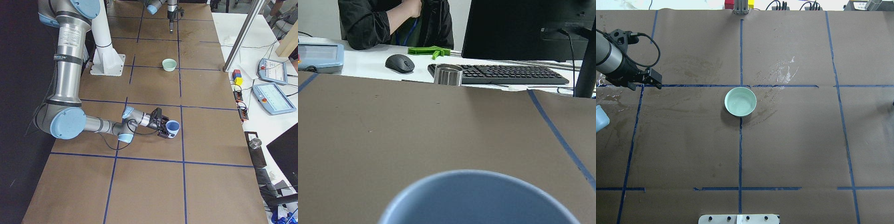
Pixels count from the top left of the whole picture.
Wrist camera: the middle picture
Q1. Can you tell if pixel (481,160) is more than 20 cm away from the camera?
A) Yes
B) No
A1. A)

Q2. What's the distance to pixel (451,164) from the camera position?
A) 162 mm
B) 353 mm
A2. B)

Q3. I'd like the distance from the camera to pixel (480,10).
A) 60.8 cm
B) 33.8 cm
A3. A)

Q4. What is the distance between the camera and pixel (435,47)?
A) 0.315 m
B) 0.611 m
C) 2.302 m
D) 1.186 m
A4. D)

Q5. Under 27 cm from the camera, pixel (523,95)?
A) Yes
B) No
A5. B)

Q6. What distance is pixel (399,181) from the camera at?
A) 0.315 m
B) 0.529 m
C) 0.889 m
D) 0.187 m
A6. A)

